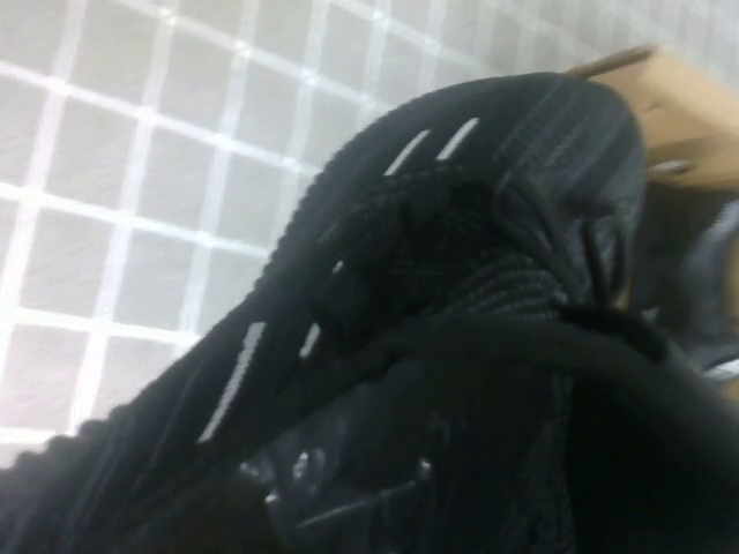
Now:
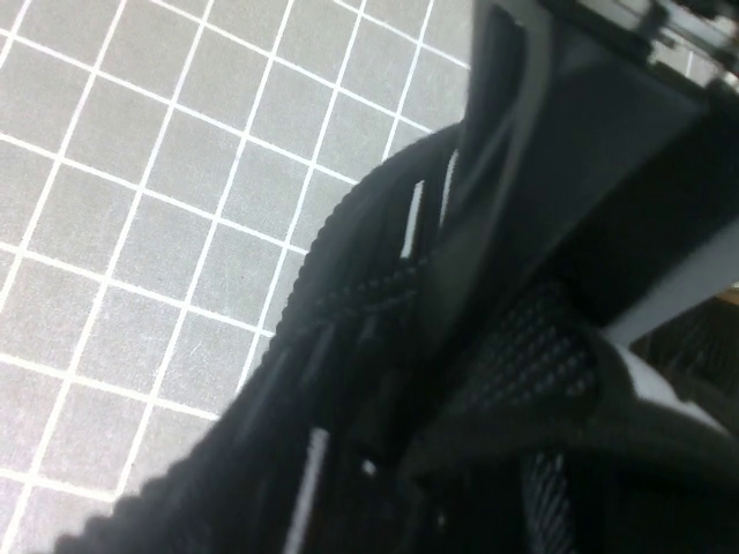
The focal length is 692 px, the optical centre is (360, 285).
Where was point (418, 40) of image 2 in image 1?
out of view
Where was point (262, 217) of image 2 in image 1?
[265, 136]
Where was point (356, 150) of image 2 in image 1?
[341, 58]
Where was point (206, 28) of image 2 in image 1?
out of view
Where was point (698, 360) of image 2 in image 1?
[649, 235]
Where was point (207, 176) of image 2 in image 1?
[206, 96]
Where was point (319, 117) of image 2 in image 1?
[303, 24]
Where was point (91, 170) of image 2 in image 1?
[89, 98]
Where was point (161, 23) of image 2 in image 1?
out of view
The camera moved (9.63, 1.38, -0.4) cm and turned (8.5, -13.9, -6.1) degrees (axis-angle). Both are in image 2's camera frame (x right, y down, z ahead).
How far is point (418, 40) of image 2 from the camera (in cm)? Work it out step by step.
In image 1: out of view, so can't triangulate
Depth ≈ 41.7 cm
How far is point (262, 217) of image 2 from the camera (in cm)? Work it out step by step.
In image 1: (265, 136)
Lens distortion: small
With the camera's turn undone = (265, 136) rotated by (-8.5, 13.9, 6.1) degrees = (445, 241)
Shift in x = 445 - 262 = 183 px
Pixels from centre = 445 - 360 = 85 px
Depth = (focal length · move right - pixels from centre · move ahead) / shift = (692 · 9.63 - 85 · (-0.4)) / 183 = (6663.96 - (-34)) / 183 = 6697.96 / 183 = 36.6 cm
